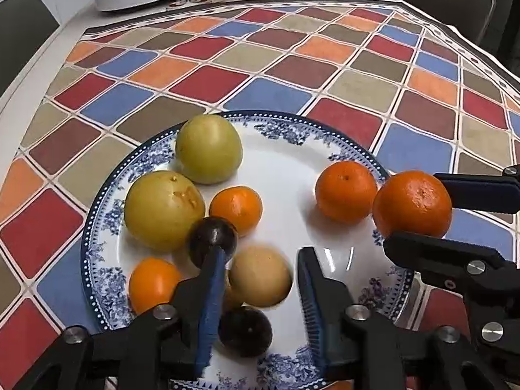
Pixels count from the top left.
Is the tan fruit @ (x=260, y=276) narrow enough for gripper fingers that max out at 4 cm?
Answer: yep
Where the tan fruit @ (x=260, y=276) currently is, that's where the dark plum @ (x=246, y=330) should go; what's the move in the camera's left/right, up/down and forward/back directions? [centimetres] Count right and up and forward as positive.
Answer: (0.7, 3.7, -2.8)
